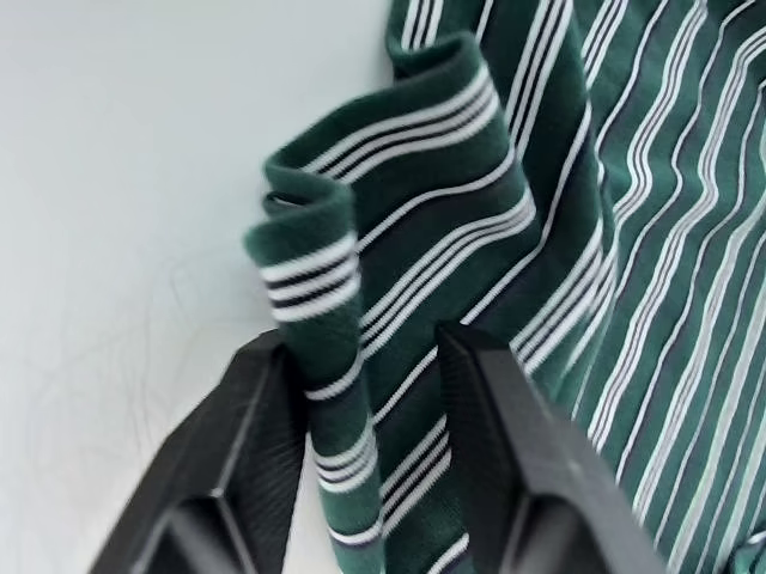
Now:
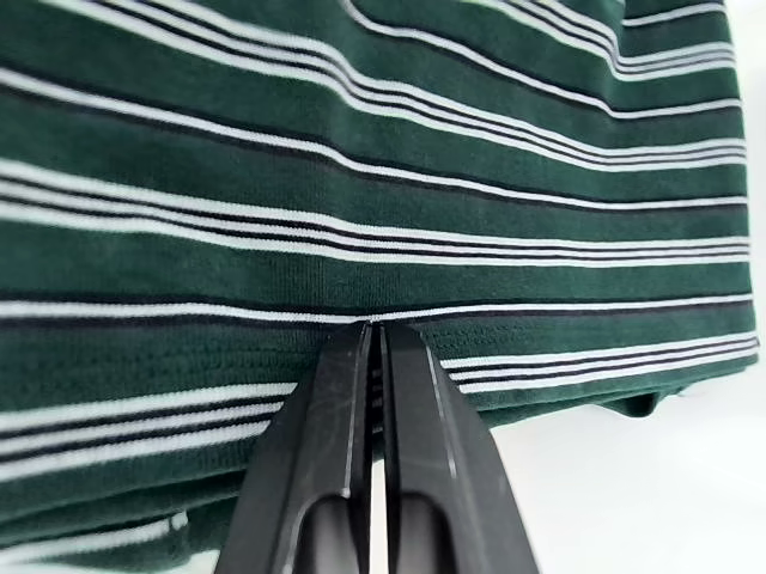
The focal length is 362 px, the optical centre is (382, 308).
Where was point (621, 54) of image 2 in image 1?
out of view
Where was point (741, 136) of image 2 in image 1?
out of view
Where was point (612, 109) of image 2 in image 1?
out of view
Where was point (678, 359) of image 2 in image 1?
out of view
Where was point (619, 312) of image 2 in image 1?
out of view
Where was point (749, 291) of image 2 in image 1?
out of view
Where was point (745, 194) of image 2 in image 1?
out of view
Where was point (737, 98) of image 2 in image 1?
out of view
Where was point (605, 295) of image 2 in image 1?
out of view
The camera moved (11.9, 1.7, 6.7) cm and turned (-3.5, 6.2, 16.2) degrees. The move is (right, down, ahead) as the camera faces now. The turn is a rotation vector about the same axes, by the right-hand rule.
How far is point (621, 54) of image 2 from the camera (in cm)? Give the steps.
Match in image 1: out of view, so can't triangulate
Depth ≈ 15.7 cm
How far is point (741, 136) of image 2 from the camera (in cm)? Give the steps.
Match in image 1: out of view, so can't triangulate
Depth ≈ 15.3 cm
